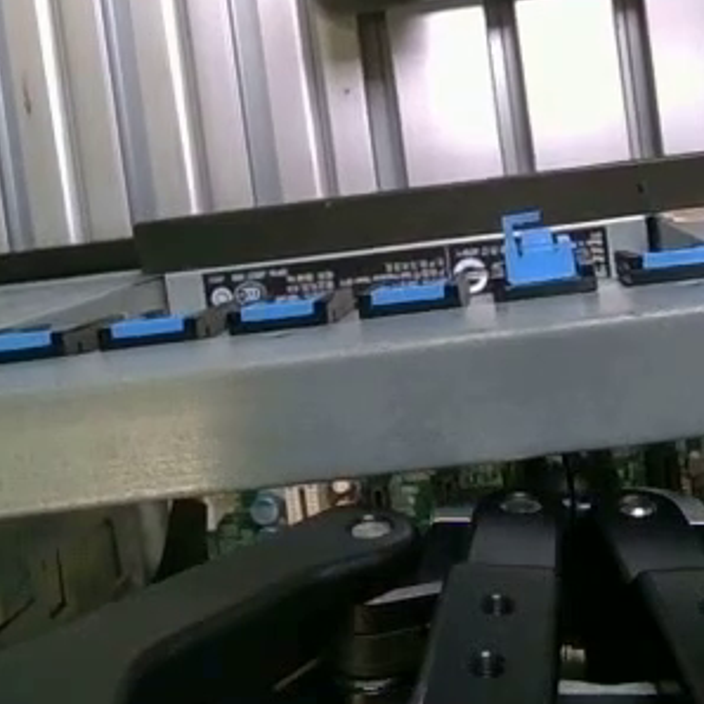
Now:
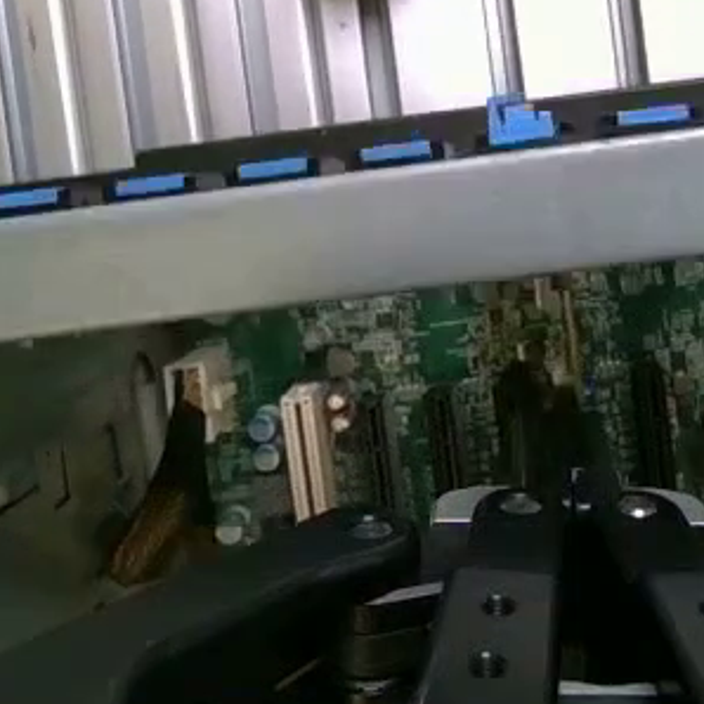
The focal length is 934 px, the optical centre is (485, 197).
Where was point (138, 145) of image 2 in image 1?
[136, 215]
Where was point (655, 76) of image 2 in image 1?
[669, 142]
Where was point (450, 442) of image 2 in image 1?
hidden
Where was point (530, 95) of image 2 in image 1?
[540, 168]
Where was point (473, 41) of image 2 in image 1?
[482, 107]
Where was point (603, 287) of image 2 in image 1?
hidden
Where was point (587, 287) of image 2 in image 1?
hidden
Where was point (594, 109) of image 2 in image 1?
[606, 181]
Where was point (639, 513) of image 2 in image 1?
on the gripper
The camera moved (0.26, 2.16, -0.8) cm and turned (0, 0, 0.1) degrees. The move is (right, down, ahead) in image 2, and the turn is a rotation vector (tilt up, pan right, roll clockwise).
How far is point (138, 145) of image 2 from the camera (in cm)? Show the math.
Same point in image 1: (136, 215)
Lens distortion: small
Without the rotation = (136, 215) rotated by (0, 0, -0.1) degrees = (136, 216)
Disparity in y = 216 - 145 = 71 px
Pixels from centre = 216 - 197 = 19 px
Depth = (focal length * move down - pixels from centre * move ahead) / disparity = (934 * 2.16 - 19 * (-0.8)) / 71 = (2017.44 - (-15.2)) / 71 = 2032.64 / 71 = 28.6 cm
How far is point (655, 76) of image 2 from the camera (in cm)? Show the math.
Same point in image 1: (669, 142)
Lens distortion: small
Without the rotation = (669, 142) rotated by (0, 0, -0.1) degrees = (669, 142)
Disparity in y = 142 - 76 = 66 px
Pixels from centre = 142 - 197 = -55 px
Depth = (focal length * move down - pixels from centre * move ahead) / disparity = (934 * 2.16 - (-55) * (-0.8)) / 66 = (2017.44 - 44) / 66 = 1973.44 / 66 = 29.9 cm
